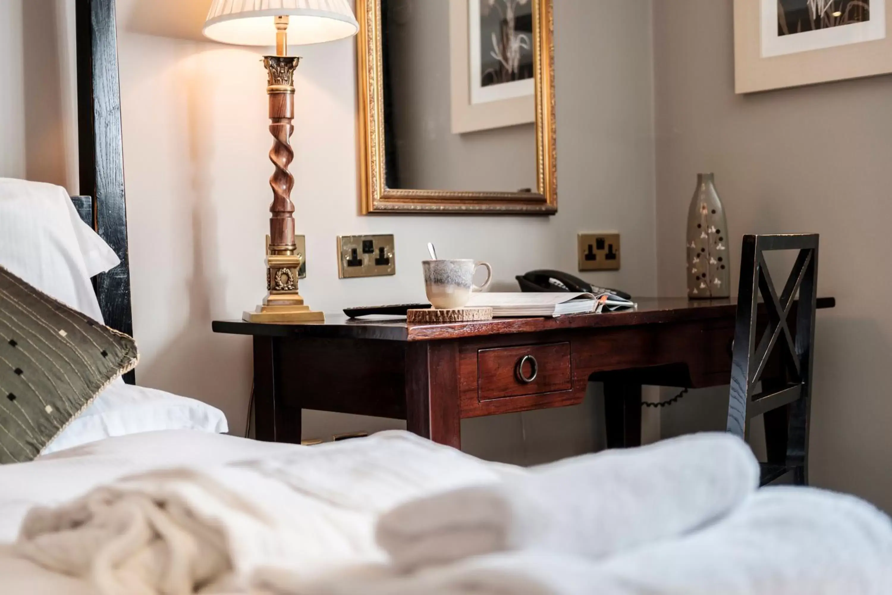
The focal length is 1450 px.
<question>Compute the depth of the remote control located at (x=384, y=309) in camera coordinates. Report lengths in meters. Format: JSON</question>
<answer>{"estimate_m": 2.814}</answer>
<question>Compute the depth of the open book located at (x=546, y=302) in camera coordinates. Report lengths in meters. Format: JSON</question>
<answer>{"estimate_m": 2.702}</answer>
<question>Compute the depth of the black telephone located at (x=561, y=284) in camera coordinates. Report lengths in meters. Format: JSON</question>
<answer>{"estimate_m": 3.210}</answer>
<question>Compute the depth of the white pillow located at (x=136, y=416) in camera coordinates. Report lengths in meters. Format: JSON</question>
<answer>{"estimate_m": 2.353}</answer>
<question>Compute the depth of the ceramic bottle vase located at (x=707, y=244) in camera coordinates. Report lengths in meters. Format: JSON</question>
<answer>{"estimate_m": 3.409}</answer>
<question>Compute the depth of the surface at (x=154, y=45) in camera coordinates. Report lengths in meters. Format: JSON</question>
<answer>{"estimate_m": 2.880}</answer>
